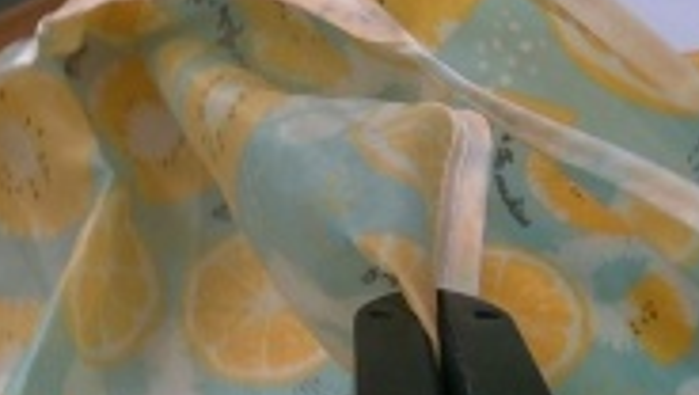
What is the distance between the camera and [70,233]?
0.661 ft

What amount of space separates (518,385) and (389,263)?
0.132 feet

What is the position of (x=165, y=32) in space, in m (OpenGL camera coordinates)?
(-0.036, 0.032, -0.165)

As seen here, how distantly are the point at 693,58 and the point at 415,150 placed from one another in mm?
189

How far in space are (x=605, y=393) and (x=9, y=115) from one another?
0.143 m

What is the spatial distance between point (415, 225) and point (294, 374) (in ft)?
0.298

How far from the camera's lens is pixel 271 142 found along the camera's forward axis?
0.143 meters

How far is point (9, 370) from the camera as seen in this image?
0.217 metres

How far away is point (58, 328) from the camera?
0.620 feet

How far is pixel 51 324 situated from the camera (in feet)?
0.616

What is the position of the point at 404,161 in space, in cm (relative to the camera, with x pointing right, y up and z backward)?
(0.9, 0.5, -13.4)

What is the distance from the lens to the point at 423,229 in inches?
4.82

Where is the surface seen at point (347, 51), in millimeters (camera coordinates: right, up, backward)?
(0, 26, -154)

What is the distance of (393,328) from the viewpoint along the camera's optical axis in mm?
96

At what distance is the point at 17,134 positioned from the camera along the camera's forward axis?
0.609 ft

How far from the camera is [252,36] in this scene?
0.161 m
